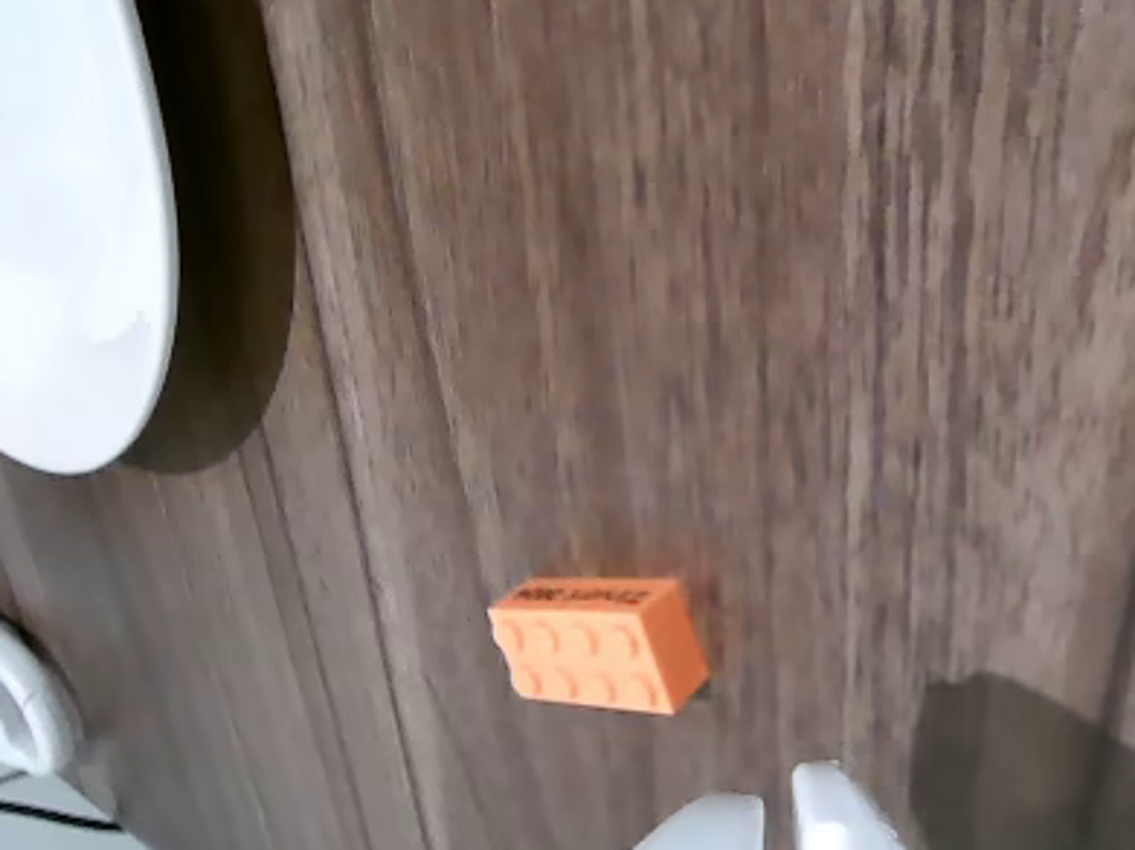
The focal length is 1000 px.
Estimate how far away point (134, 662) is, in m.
0.318
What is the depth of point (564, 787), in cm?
19.7
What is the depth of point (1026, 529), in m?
0.118
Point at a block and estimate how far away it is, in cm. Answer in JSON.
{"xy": [599, 642], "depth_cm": 15.6}
